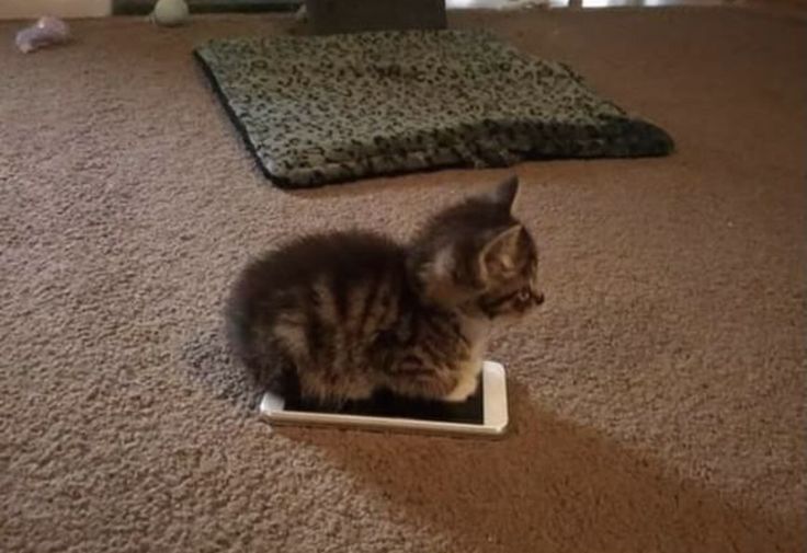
the kitten seen at x=386, y=304 width (real)	10.5 cm
the white smartphone seen at x=407, y=412 range from camera	93.0 cm
the white smartphone seen at x=407, y=412 or the kitten seen at x=386, y=304 larger	the kitten
